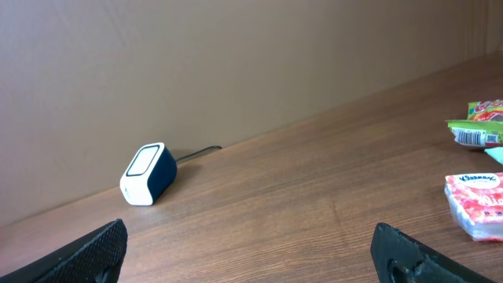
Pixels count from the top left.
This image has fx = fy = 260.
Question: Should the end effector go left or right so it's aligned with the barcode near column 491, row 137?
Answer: Right

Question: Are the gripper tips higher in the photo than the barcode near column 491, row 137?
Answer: No

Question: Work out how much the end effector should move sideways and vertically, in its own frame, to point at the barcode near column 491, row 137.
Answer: Right by 29.0 cm, then down by 5.2 cm

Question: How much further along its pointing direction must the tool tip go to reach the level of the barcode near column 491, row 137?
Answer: About 20.8 cm

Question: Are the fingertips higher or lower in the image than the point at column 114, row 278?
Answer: Higher

